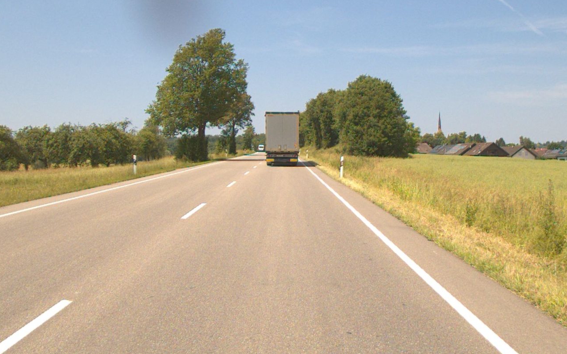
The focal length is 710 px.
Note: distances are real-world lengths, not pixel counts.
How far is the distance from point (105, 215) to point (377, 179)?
19.6 meters

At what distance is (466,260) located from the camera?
9.81m

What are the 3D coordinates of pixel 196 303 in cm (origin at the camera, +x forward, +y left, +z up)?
(712, 86, -119)

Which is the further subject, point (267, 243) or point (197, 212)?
point (197, 212)

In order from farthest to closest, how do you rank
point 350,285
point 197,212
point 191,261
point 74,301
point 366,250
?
point 197,212, point 366,250, point 191,261, point 350,285, point 74,301

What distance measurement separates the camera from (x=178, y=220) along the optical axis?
14.8 metres

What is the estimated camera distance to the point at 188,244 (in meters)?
11.2

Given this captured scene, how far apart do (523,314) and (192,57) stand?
6855 cm

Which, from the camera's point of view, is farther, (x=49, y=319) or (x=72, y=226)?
(x=72, y=226)

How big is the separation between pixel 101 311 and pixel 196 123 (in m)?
67.4

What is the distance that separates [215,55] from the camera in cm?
7269

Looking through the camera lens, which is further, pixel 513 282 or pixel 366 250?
pixel 366 250

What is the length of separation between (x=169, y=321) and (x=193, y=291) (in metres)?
1.21

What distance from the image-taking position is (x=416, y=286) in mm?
7921

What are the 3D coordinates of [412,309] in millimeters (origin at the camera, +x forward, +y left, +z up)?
(6847, -1233, -1210)

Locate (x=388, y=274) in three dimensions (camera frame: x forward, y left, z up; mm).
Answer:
(8728, -1282, -1132)

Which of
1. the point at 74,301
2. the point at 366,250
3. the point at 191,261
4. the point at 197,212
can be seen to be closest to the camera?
the point at 74,301

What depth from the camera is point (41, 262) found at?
373 inches

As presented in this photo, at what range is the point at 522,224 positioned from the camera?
46.5ft

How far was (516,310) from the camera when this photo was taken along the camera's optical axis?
6.81 meters

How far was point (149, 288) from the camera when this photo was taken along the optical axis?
7730mm

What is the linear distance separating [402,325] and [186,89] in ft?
229

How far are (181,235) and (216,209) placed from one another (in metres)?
5.13
